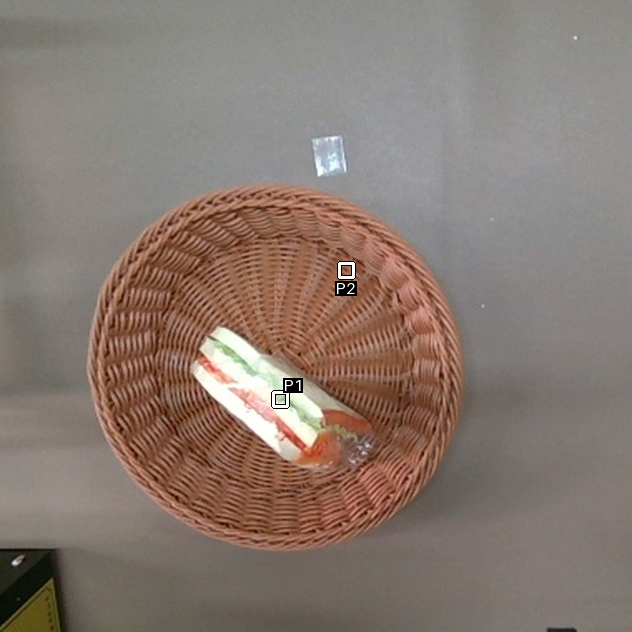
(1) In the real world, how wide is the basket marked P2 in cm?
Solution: Best guess: 29.6 cm.
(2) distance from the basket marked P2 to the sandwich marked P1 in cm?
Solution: About 13.4 cm, straight-line.
